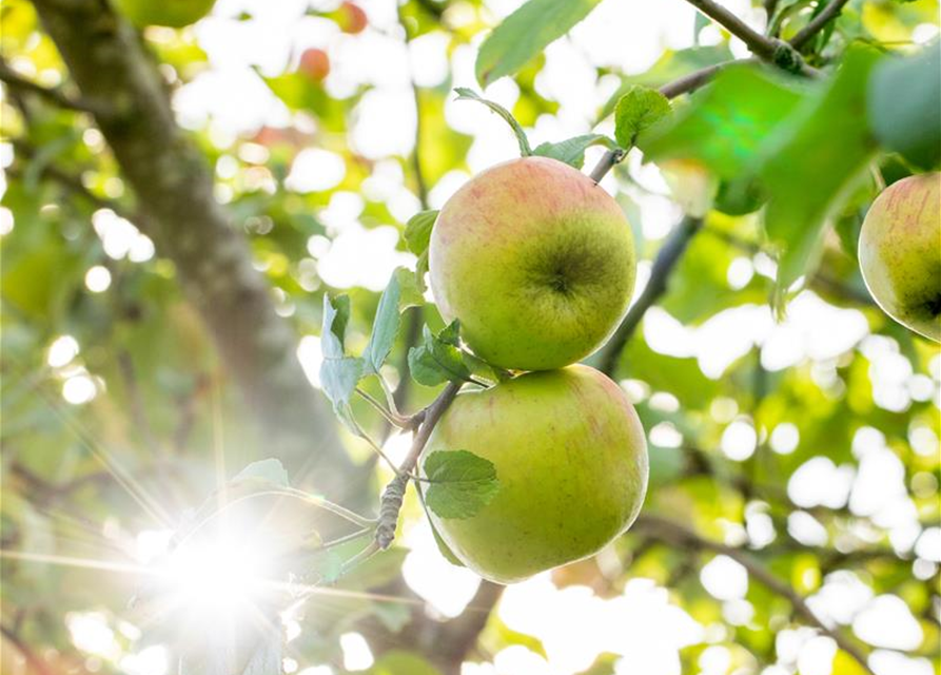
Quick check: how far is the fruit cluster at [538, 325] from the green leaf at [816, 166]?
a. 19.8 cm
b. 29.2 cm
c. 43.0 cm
a.

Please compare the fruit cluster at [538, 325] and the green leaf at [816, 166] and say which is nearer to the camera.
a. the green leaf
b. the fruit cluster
a.

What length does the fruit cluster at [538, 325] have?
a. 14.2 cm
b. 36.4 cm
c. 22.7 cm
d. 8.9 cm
a.

